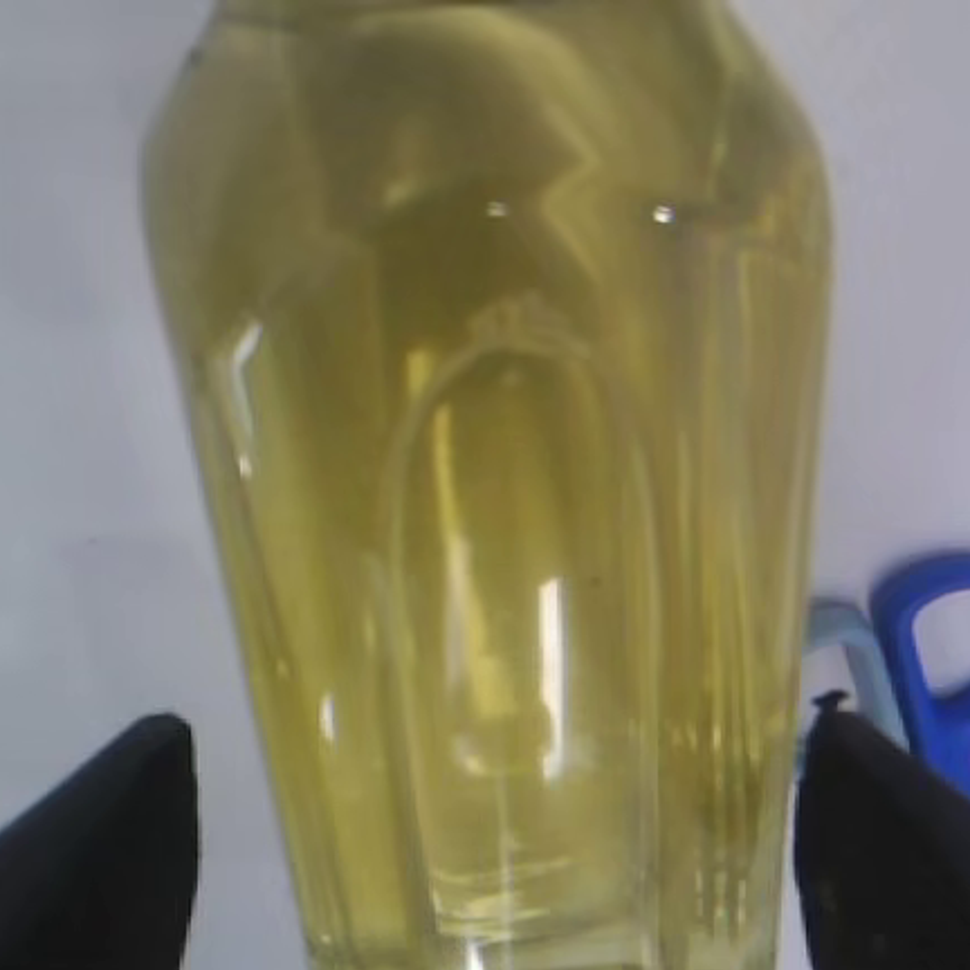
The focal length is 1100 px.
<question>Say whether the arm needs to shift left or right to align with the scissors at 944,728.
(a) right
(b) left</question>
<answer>(a)</answer>
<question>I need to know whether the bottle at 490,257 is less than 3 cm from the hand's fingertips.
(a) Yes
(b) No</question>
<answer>(b)</answer>
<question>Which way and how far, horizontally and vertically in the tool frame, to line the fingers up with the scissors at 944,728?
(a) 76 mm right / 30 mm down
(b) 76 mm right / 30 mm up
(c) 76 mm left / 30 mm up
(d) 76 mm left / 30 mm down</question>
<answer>(a)</answer>
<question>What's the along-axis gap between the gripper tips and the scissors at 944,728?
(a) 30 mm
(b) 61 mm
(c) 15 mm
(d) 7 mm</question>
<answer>(b)</answer>
